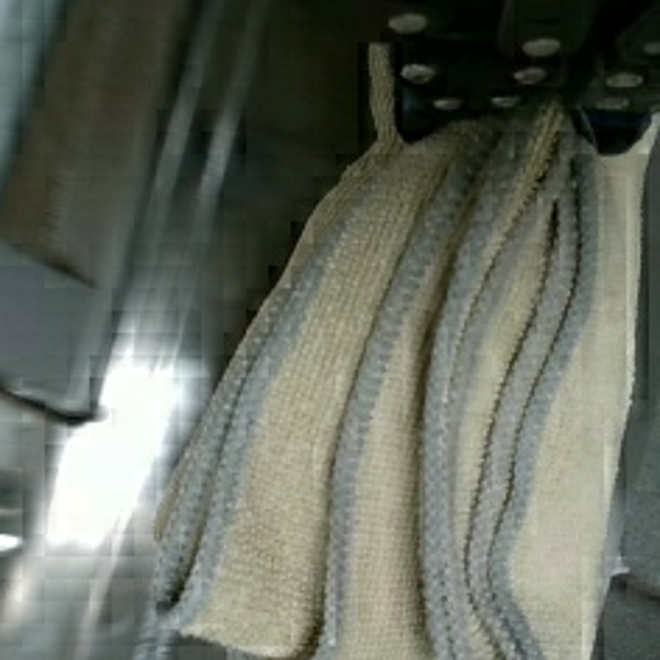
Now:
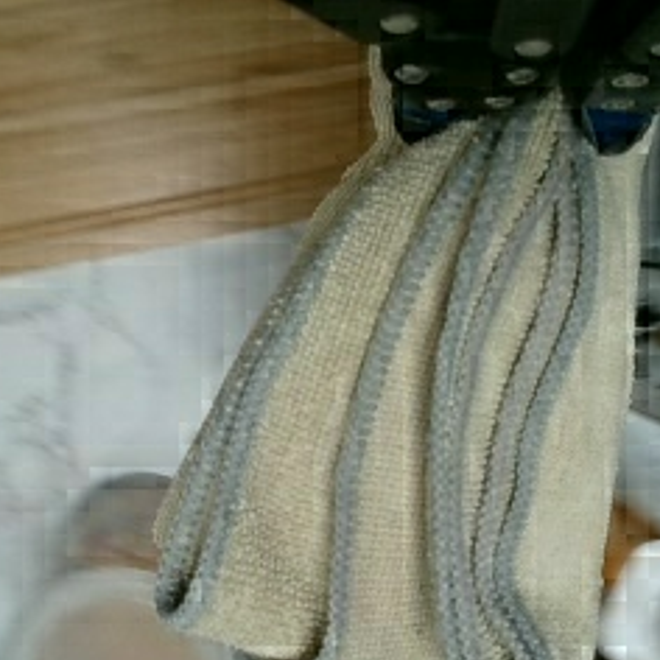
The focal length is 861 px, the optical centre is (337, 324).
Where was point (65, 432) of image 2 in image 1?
out of view
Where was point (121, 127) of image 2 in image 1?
out of view
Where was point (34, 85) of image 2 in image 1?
out of view
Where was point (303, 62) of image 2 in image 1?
out of view
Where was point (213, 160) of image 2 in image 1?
out of view
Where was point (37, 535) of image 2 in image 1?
out of view
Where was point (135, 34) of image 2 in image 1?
out of view
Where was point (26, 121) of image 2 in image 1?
out of view
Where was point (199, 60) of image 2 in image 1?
out of view
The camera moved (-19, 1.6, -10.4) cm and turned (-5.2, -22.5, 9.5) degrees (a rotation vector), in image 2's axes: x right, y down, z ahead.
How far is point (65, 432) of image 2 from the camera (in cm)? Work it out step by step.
Same point in image 1: out of view, so can't triangulate
Depth by eye ≈ 48.7 cm
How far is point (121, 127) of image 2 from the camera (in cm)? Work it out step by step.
Same point in image 1: out of view, so can't triangulate
Depth by eye ≈ 44.8 cm
